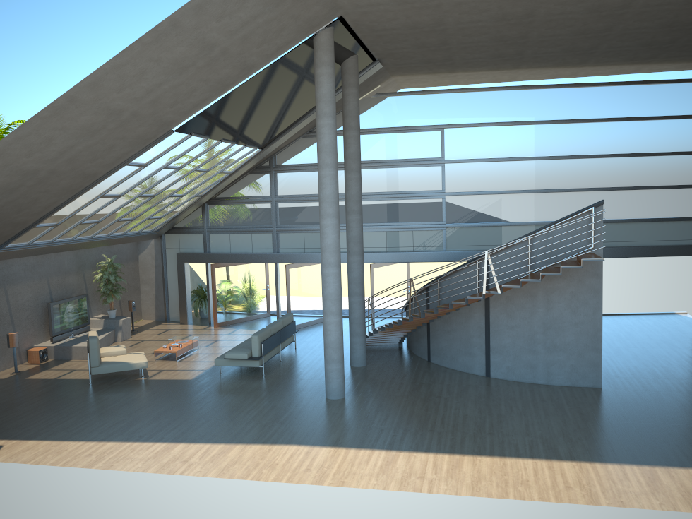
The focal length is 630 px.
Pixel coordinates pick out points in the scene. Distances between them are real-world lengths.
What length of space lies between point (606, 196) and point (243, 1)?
12.2m

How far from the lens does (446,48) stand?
46.3 feet

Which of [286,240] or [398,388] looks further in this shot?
[286,240]

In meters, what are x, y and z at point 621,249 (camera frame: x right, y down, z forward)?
(7.47, -0.27, 17.06)

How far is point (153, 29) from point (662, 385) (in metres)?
11.0

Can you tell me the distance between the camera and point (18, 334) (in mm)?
15324

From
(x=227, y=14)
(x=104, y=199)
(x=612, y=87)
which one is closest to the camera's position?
(x=227, y=14)

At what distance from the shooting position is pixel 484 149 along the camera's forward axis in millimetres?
17265

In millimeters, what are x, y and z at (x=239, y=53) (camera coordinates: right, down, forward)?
(-1791, -3453, 10456)

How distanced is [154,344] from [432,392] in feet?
28.0

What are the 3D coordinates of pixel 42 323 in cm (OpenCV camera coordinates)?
(-786, 166, 1618)

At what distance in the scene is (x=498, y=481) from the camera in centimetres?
836

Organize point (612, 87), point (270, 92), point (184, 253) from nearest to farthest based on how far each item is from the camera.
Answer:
point (270, 92), point (612, 87), point (184, 253)

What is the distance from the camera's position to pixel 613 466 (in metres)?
8.72

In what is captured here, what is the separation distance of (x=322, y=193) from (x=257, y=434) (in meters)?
4.43

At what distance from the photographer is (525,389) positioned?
40.2 ft

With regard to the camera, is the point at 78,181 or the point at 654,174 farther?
the point at 654,174

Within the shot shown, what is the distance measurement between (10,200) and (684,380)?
13276 mm

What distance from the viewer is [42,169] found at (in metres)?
10.7

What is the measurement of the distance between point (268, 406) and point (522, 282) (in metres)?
5.20

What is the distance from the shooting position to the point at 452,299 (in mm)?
13646

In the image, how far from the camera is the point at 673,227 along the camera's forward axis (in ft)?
56.5

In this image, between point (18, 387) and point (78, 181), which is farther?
point (18, 387)
